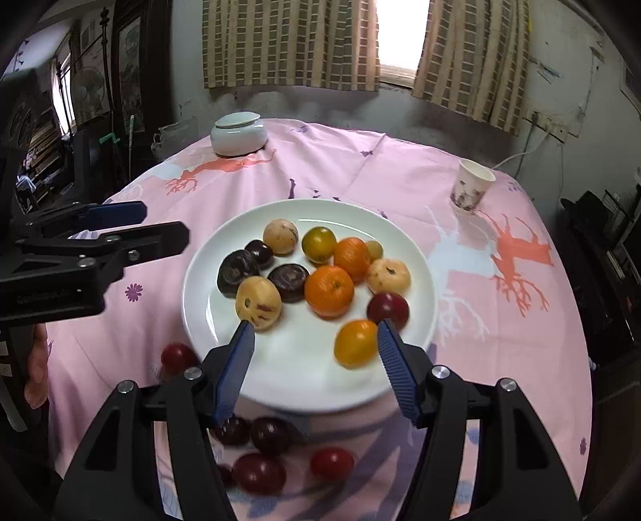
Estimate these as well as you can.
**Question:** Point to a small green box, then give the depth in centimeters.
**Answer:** I can't answer that: there isn't a small green box in the photo.

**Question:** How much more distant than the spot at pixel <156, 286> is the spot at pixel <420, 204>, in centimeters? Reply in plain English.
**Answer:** Along the optical axis, the spot at pixel <420, 204> lies beyond the spot at pixel <156, 286> by 13.1 centimeters.

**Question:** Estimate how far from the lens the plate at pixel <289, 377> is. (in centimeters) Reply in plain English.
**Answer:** The distance from the camera to the plate at pixel <289, 377> comes out to 19.4 centimeters.

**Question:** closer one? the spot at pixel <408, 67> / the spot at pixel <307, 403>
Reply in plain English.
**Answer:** Of the spot at pixel <408, 67> and the spot at pixel <307, 403>, the shallower in depth is the spot at pixel <307, 403>.

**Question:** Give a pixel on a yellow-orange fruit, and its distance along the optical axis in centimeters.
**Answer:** <355, 343>, 18.3 centimeters

